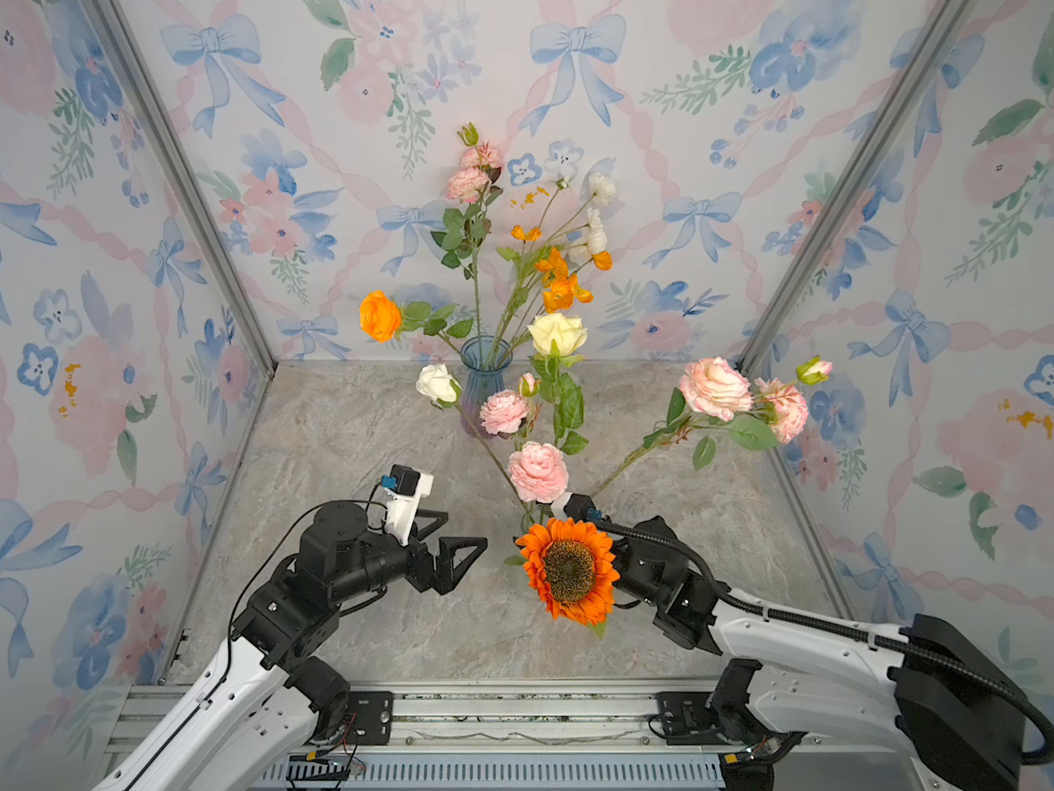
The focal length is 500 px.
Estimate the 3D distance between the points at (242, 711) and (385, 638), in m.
0.371
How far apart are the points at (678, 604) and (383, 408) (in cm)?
73.9
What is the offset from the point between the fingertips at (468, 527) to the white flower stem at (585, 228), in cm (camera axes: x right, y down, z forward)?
20.2, -48.6, 20.0
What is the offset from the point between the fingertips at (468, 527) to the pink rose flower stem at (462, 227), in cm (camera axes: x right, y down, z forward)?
-1.5, -48.6, 19.3
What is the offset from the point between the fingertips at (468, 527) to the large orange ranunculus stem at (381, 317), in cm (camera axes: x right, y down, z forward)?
-12.6, -29.6, 3.4
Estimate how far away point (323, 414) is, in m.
1.138
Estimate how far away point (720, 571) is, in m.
0.908
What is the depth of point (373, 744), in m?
0.739
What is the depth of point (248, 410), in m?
1.192
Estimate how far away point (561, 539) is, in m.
0.494
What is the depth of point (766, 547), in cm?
93.4
